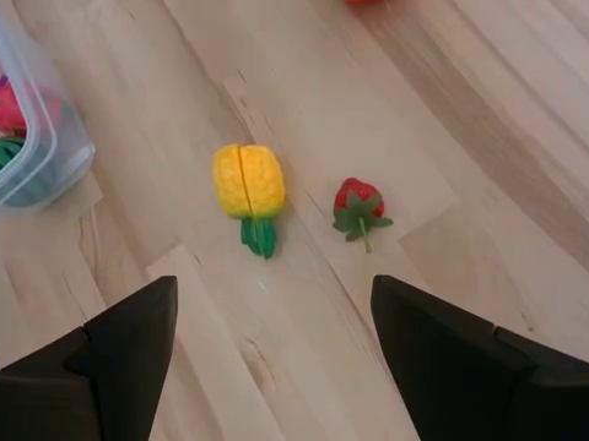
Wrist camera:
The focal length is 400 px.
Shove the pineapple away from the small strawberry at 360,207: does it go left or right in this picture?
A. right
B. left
B
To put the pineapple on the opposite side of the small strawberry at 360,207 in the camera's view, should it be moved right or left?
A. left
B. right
B
